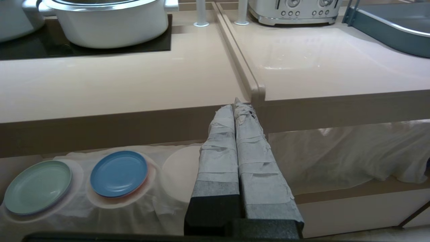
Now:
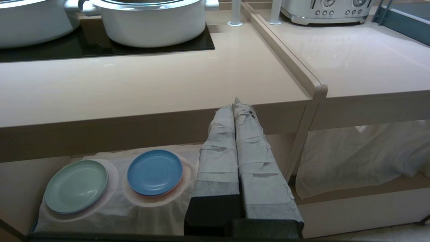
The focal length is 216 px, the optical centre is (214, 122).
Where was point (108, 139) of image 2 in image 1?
[41, 141]
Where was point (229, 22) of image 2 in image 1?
[195, 22]
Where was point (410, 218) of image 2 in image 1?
[386, 222]
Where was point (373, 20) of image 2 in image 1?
[343, 21]
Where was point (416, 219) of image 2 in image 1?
[394, 223]
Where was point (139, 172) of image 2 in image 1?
[104, 173]
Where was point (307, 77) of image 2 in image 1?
[247, 80]
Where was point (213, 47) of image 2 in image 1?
[169, 48]
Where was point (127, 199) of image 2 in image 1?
[89, 200]
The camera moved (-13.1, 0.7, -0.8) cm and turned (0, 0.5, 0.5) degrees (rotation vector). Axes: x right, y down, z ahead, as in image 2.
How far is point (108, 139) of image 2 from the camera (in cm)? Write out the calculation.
Match in image 1: (41, 141)
Lens distortion: small
Without the rotation = (41, 141) rotated by (0, -0.5, -0.5) degrees = (38, 143)
Disparity in x = 38 − 108 = -70 px
Pixels from centre = 38 − 214 = -176 px
Depth = (focal length × move right − pixels from centre × move ahead) ÷ disparity = (216 × (-13.1) − (-176) × (-0.8)) ÷ (-70) = (-2829.6 − 140.8) ÷ (-70) = -2970.4 ÷ (-70) = 42.4 cm
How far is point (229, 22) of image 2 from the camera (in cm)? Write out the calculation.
Match in image 1: (195, 22)
Lens distortion: small
Without the rotation = (195, 22) rotated by (0, -0.5, -0.5) degrees = (192, 22)
Disparity in x = 192 − 229 = -37 px
Pixels from centre = 192 − 214 = -22 px
Depth = (focal length × move right − pixels from centre × move ahead) ÷ disparity = (216 × (-13.1) − (-22) × (-0.8)) ÷ (-37) = (-2829.6 − 17.6) ÷ (-37) = -2847.2 ÷ (-37) = 77.0 cm
